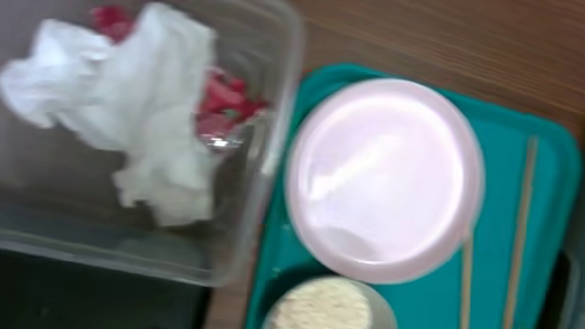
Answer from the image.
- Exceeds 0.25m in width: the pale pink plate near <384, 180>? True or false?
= False.
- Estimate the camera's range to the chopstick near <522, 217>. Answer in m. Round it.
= 0.40
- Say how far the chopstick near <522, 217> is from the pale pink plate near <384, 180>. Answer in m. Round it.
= 0.16
